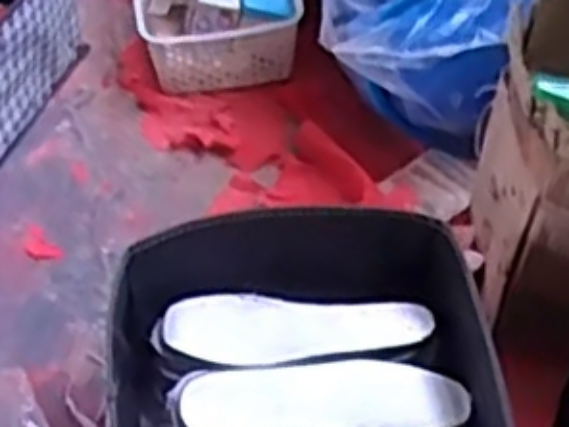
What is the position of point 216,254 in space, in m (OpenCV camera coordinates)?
(-0.058, 0.035, 0.924)

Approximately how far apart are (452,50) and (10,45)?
46.1cm

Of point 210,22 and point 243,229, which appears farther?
point 210,22

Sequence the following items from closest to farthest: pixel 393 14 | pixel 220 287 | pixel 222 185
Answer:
pixel 220 287, pixel 393 14, pixel 222 185

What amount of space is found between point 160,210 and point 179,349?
0.29 meters

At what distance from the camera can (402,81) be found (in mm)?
1110

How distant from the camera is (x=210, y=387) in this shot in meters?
0.88

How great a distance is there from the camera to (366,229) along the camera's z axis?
3.140ft

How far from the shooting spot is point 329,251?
3.151 ft

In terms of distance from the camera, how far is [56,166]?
1.22m

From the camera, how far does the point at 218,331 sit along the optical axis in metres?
0.92

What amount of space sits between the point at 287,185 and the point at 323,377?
36.2 centimetres

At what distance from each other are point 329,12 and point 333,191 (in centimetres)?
19.7

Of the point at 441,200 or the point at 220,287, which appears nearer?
the point at 220,287

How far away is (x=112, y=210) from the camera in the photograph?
1173 millimetres

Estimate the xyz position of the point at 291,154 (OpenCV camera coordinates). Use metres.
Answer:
(0.007, -0.067, 1.238)

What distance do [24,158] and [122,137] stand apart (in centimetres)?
11.7

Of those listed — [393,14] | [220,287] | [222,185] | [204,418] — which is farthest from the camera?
[222,185]

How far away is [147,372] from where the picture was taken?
951 millimetres

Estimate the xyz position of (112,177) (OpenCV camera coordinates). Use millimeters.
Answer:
(-194, -40, 1212)

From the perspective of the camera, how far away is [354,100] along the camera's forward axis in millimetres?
1301

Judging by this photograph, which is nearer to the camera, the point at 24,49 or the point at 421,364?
the point at 421,364

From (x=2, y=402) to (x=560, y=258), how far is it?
1.682 feet
